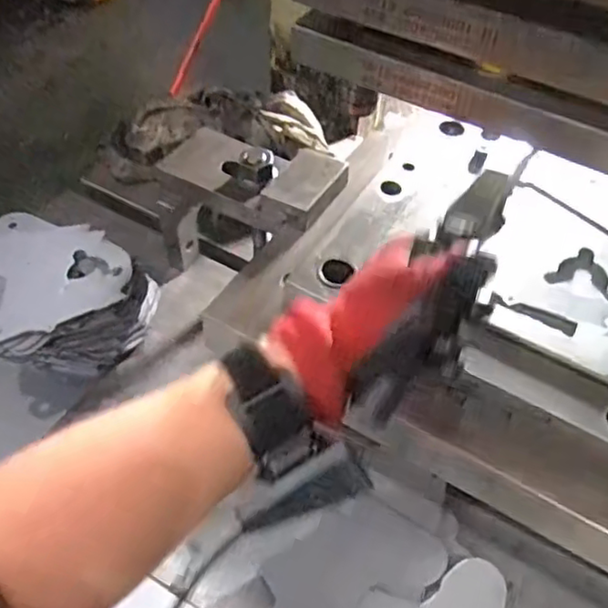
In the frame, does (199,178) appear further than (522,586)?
Yes

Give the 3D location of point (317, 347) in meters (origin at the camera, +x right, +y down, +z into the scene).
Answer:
(0.007, 0.023, 0.331)

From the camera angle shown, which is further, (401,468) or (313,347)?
(401,468)

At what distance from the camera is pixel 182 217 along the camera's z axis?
713 millimetres

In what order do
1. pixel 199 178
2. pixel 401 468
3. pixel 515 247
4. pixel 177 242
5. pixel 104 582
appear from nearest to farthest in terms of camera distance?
pixel 104 582
pixel 515 247
pixel 401 468
pixel 199 178
pixel 177 242

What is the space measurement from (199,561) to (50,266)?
0.987ft

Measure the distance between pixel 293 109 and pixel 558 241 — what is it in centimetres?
40.8

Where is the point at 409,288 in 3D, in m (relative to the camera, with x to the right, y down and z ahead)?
(0.057, -0.008, 0.342)

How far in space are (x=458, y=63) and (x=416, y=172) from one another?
0.925ft

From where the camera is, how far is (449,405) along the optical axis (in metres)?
0.467

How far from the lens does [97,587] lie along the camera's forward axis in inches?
11.52

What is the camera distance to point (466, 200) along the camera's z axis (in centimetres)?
37.5

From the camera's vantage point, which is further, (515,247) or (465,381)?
(515,247)

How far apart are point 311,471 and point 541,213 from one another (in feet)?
1.083

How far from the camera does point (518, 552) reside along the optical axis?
0.555 meters

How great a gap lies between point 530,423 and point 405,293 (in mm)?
174

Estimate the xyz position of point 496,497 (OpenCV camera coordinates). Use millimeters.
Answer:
(144, 145, 480)

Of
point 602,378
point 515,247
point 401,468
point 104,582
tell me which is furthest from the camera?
point 401,468

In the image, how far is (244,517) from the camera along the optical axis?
13.29 inches

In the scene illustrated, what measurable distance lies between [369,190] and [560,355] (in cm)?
21.2

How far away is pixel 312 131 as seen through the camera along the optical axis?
0.802 metres

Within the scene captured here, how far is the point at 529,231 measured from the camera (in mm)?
526

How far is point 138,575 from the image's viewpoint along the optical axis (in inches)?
11.90
